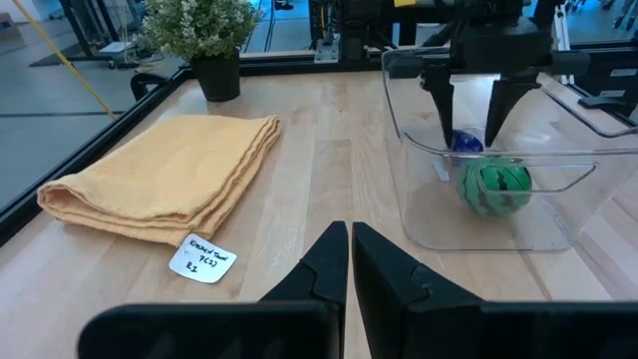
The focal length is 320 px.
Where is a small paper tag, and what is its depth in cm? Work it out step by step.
Pixel: (202, 262)
Opposite edges: (193, 278), (211, 244)
Span in pixels = sqrt((211 - 193)**2 + (278 - 244)**2) = 38 px
True span ~ 3.3 cm
Distance = focal length * true span / span in pixels = 320 * 3.3 / 38 = 27.8 cm
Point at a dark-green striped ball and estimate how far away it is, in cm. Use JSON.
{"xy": [485, 166], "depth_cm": 22.1}
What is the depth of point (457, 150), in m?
0.361
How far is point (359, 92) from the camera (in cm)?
57.3
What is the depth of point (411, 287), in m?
0.063
